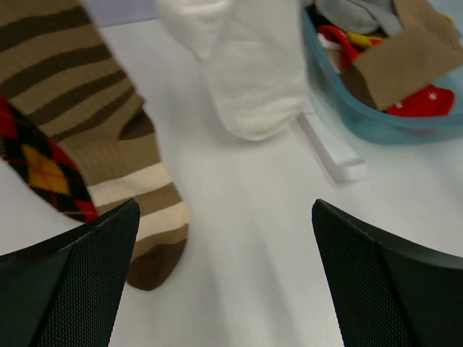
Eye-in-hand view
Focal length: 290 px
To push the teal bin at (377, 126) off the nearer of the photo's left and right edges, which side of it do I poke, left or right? left
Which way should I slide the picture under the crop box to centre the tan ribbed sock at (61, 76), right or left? right
